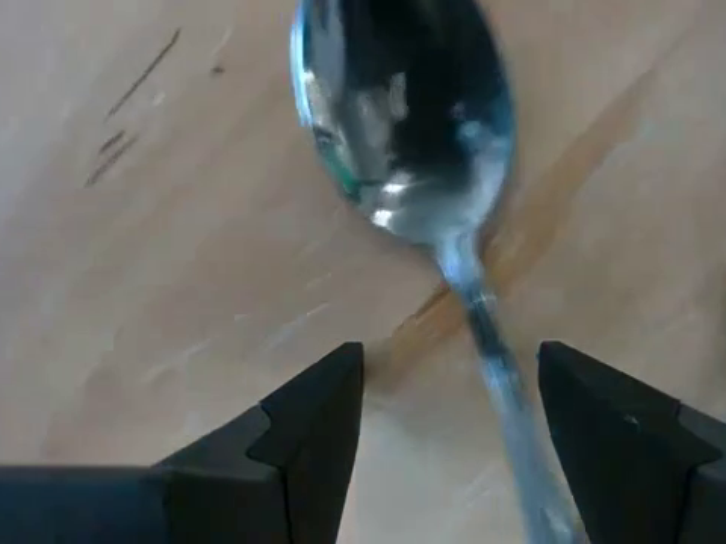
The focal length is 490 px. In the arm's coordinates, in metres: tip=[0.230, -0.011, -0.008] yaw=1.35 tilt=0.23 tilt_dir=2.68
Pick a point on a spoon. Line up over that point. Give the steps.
Spoon: pixel (406, 112)
Going straight down, the gripper lands at: (453, 361)
Gap right in the picture ~ -0.011 m
Gap up in the picture ~ 0.052 m
Picture right, in the arm's axes = (cos(yaw), sin(yaw)) = (cos(1.35), sin(1.35)) = (0.219, 0.976)
Picture up, in the arm's axes = (-sin(yaw), cos(yaw)) = (-0.976, 0.219)
Move = gap right * picture right + gap up * picture up = -0.011 * (0.219, 0.976) + 0.052 * (-0.976, 0.219) = (-0.053, 0.001) m
New position = tip + move = (0.230, -0.011) + (-0.053, 0.001) = (0.177, -0.010) m
Length of the move = sqrt((-0.053)**2 + 0.001**2) = 0.053 m
Lined up before moving (within 0.02 m)? 0.053 >= 0.02, so no
